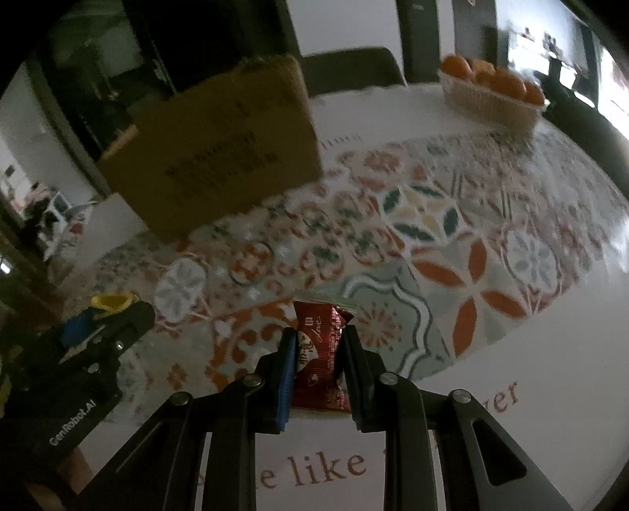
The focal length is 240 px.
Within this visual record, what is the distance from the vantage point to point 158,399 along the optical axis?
17.4cm

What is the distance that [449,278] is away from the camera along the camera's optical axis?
188 mm

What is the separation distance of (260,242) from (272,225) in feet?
0.08

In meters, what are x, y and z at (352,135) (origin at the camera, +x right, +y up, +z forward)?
(0.054, 0.215, 0.341)

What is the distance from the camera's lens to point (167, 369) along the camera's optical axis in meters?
0.19

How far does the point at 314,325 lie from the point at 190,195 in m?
0.23

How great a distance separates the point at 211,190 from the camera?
0.25m

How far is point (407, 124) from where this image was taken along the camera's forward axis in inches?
13.42

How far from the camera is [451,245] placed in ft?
0.67

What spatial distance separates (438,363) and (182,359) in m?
0.22

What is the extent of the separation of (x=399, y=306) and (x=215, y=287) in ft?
0.58

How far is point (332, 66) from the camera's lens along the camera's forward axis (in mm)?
475

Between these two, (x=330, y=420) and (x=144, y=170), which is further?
(x=144, y=170)

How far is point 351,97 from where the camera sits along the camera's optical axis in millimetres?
446

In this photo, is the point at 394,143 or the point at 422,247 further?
the point at 394,143

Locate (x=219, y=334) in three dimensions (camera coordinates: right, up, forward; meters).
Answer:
(-0.090, -0.057, 0.202)

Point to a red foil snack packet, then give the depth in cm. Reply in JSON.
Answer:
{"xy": [320, 354], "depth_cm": 10.6}
